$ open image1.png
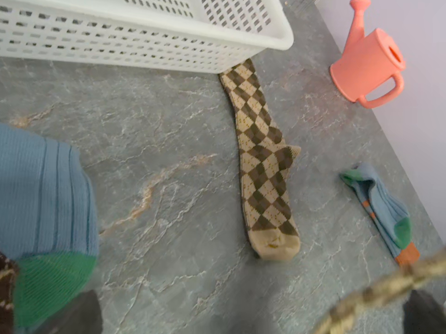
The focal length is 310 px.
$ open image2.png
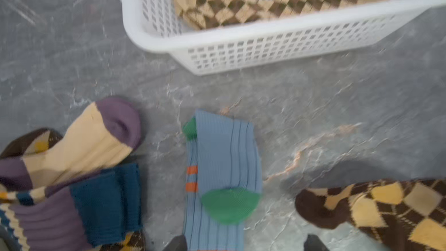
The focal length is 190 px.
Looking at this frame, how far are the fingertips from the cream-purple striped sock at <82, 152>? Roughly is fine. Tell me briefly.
roughly 237 mm
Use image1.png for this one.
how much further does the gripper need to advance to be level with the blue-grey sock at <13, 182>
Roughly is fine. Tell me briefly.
Something like 107 mm.
